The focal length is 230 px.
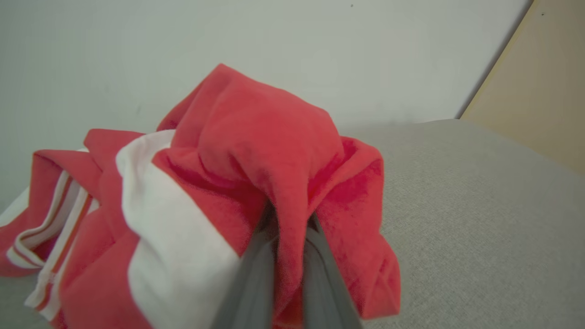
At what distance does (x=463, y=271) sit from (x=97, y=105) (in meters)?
0.462

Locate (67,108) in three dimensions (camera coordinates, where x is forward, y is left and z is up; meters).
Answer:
(0.283, 0.300, 0.098)

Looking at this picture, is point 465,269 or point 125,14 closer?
point 465,269

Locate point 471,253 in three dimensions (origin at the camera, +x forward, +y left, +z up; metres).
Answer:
(0.184, -0.157, -0.062)

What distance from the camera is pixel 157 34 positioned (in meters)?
0.284

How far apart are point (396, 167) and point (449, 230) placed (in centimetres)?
10.5

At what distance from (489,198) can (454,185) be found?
4.3cm

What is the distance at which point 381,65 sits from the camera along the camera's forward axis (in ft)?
1.693

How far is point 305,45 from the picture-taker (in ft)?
1.301

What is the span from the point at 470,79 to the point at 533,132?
266mm

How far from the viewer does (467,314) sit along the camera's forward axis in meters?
0.142

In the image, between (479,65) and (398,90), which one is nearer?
(398,90)

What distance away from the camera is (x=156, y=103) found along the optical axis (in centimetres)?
33.6

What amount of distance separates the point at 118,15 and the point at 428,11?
0.603 metres

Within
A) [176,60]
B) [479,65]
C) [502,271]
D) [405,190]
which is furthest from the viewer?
[479,65]

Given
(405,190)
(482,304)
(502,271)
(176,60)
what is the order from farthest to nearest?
1. (176,60)
2. (405,190)
3. (502,271)
4. (482,304)

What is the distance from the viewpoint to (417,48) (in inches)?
21.30

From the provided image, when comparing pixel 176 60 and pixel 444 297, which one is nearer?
pixel 444 297

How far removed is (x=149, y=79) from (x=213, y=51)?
0.101 m

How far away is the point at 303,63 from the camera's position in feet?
1.367

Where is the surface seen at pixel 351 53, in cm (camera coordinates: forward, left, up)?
(45.5, -12.6, 26.8)

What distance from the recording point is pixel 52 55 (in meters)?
0.243

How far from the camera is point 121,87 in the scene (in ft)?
0.985
